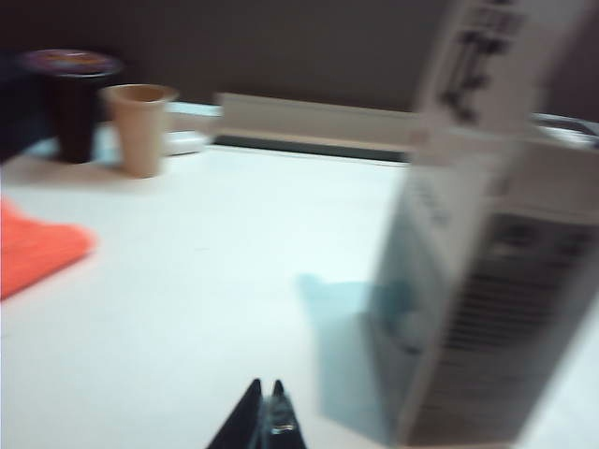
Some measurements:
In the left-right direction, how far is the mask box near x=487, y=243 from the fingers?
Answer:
Just about 8.1 cm right.
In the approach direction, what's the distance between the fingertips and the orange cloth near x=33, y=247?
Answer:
23.2 cm ahead.
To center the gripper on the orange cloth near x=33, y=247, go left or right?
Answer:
I'm going with left.
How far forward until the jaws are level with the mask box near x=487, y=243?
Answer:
That'd be 8.3 cm.
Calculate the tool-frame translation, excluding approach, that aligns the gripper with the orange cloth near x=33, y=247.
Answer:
The gripper should go 21.9 cm left and 10.7 cm down.
